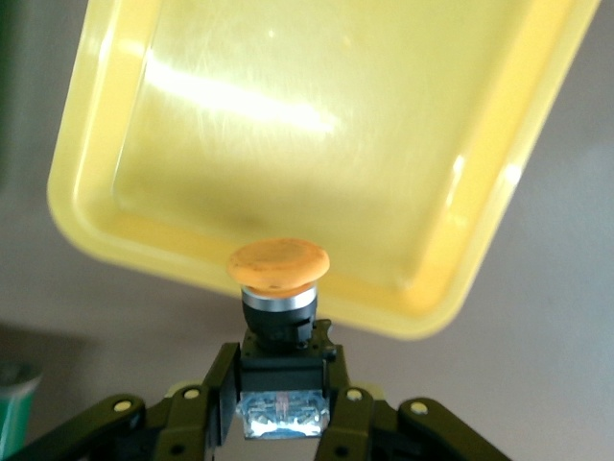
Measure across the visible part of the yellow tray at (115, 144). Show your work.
Real size: about 26.8 cm
Edges: (73, 73), (520, 174)
Apparent size = sqrt((520 - 73)^2 + (174 - 73)^2) = 458 px
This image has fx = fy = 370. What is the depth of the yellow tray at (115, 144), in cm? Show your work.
Distance = focal length * real size / apparent size = 370 * 26.8 / 458 = 21.7 cm
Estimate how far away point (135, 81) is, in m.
0.213
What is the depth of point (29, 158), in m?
0.218
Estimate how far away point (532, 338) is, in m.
0.312
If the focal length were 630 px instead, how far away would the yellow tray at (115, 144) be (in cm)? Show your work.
Distance = focal length * real size / apparent size = 630 * 26.8 / 458 = 36.9 cm
